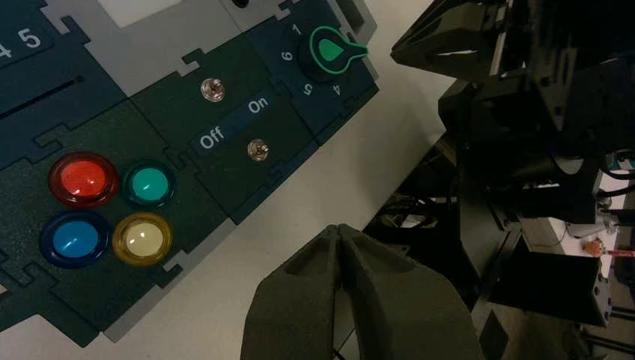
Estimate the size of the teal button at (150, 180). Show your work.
Actual size ~ 2.0 cm
Edges: (150, 168), (150, 201)
Size in pixels = 201 - 168 = 33 px
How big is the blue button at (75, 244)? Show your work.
Actual size ~ 2.0 cm
Edges: (75, 220), (75, 258)
Size in pixels = 258 - 220 = 38 px
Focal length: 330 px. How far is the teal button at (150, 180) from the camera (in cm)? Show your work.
Depth = focal length * actual size / size in pixels = 330 * 2.0 / 33 = 20.0 cm
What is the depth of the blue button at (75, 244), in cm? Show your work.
Depth = focal length * actual size / size in pixels = 330 * 2.0 / 38 = 17.4 cm
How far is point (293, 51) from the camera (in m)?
0.278
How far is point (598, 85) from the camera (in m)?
0.320
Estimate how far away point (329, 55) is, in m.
0.273
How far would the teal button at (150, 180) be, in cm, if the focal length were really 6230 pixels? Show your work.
Depth = focal length * actual size / size in pixels = 6230 * 2.0 / 33 = 377.6 cm
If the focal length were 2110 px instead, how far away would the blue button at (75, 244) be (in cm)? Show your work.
Depth = focal length * actual size / size in pixels = 2110 * 2.0 / 38 = 111.1 cm
